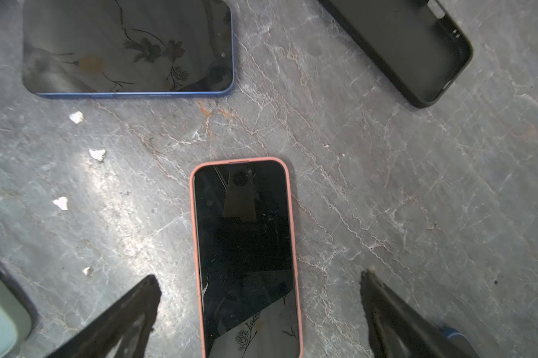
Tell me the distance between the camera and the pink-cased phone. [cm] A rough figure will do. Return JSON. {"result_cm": 15}
